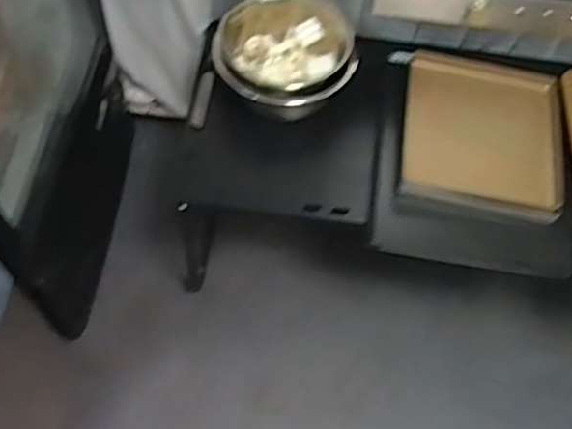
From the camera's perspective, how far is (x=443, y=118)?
3.907 feet

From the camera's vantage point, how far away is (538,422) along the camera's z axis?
1.400 m

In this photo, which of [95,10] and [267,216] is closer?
[95,10]

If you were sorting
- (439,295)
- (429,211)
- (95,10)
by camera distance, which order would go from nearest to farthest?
(429,211)
(95,10)
(439,295)

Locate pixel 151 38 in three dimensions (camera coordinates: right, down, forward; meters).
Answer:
(-0.294, -0.385, 1.430)

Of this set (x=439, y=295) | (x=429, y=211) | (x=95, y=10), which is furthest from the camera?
(x=439, y=295)

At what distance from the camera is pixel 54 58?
126.1 centimetres

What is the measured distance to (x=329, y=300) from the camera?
58.55 inches

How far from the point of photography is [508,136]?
3.971 ft

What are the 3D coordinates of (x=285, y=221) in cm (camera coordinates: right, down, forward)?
(0.0, 1.8, 153.1)

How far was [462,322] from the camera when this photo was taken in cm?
145.0

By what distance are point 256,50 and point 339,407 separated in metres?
0.774

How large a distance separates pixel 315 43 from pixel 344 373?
2.333 ft

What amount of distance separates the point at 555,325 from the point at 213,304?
80.4 centimetres

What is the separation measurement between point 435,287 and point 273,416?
0.463 metres

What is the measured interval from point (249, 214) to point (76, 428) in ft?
1.962

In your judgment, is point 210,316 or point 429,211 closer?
point 429,211

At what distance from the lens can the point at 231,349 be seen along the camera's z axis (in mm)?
1455

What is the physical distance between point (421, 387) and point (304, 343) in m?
0.276

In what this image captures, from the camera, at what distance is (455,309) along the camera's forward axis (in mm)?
1454

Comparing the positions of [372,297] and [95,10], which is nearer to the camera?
[95,10]

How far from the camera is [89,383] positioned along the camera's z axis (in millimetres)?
1359

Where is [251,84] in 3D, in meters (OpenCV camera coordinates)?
(-0.064, -0.247, 1.237)
